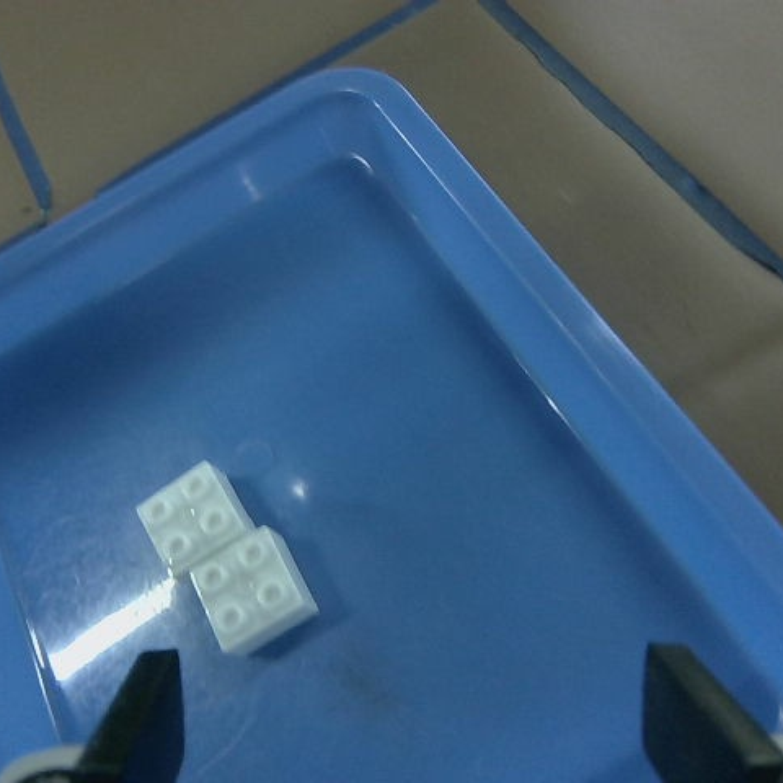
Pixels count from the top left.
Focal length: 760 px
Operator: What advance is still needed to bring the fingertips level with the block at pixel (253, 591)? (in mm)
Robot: That'd be 94 mm.
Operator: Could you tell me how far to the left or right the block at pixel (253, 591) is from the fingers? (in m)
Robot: 0.045 m to the left, roughly.
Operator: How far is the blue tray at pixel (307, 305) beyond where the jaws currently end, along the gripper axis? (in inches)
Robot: The blue tray at pixel (307, 305): 6.7 in.
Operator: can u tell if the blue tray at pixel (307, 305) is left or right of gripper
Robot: Left!
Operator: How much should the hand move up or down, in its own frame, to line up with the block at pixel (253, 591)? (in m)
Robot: Shift 0.020 m down.
